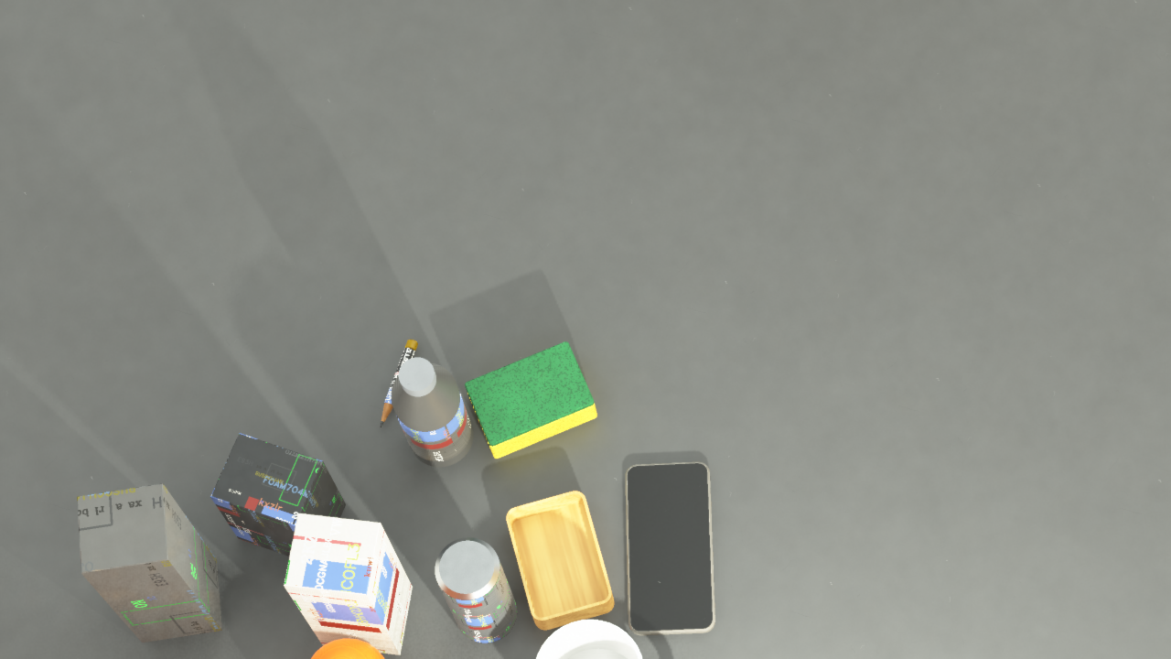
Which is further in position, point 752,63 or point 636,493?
point 752,63

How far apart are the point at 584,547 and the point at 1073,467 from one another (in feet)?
1.392

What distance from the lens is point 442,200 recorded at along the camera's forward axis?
2427 millimetres

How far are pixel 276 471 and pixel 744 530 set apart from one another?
40.2 centimetres

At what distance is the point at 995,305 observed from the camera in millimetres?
2340

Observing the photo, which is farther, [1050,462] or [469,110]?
[469,110]

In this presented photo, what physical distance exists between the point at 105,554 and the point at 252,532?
0.630 ft

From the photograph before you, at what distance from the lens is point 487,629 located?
222.2 cm

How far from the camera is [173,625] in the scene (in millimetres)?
2257

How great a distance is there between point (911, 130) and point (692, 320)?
27.0 centimetres

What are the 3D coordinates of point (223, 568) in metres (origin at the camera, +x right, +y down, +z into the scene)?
(-0.314, 0.207, 2.309)

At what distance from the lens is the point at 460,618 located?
220.2 cm

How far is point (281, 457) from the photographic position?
2222 millimetres

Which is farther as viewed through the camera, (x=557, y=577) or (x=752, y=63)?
(x=752, y=63)

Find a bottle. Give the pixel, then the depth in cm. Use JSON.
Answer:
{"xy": [432, 413], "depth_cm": 222.5}

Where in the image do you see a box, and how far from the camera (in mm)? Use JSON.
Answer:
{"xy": [349, 581], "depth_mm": 2109}

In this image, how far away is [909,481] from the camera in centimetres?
228.5

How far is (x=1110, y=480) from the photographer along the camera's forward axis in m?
2.270

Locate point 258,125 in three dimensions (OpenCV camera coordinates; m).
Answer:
(-0.304, -0.189, 2.473)
